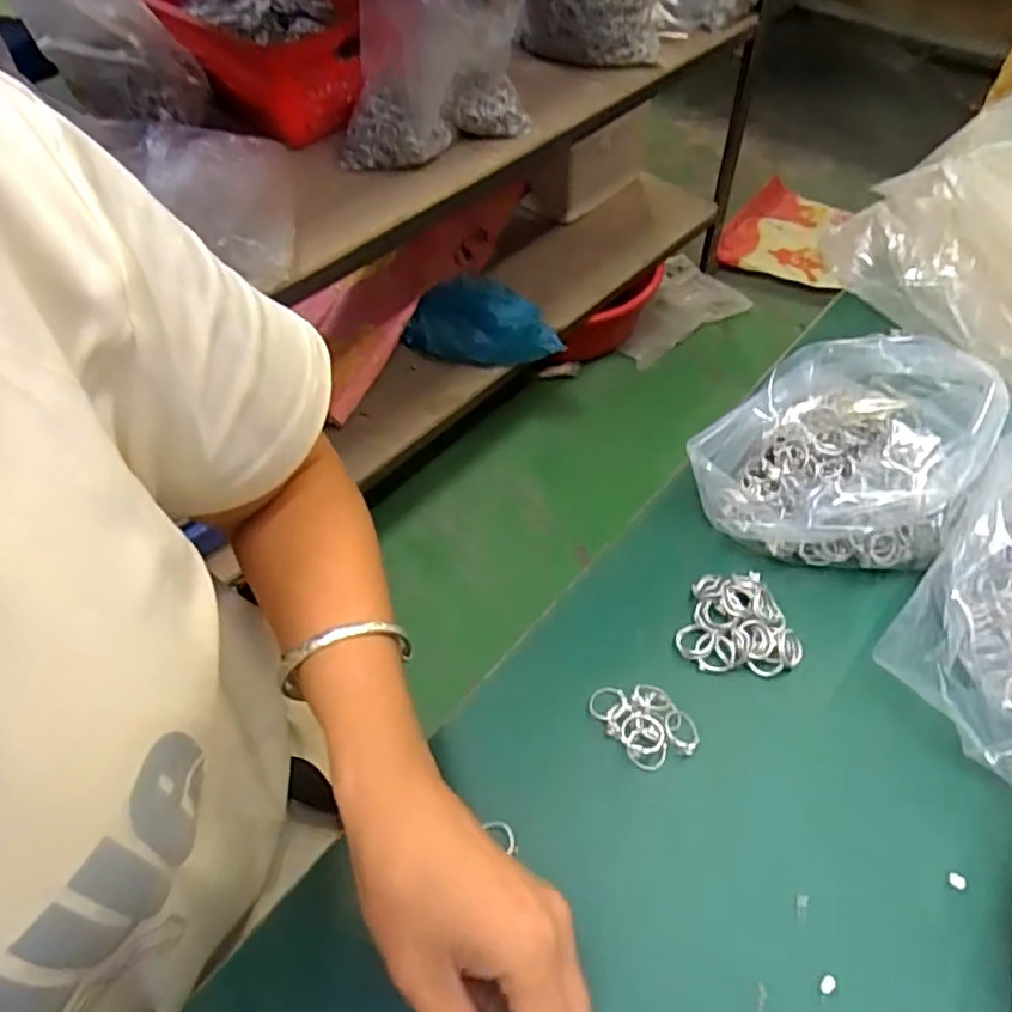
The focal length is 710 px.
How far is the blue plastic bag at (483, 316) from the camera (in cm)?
127.2
